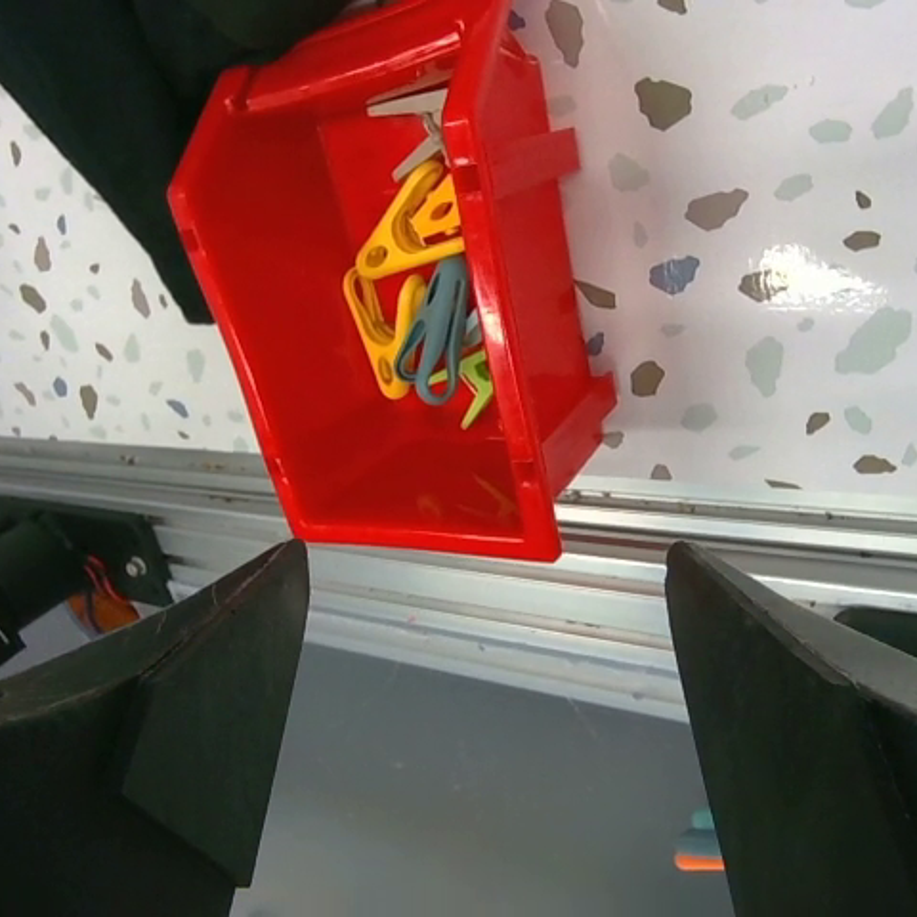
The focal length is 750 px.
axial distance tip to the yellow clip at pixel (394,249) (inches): 7
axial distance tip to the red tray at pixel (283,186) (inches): 7
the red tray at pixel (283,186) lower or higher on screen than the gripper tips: higher
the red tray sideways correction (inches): left by 3
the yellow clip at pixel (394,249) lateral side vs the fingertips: left
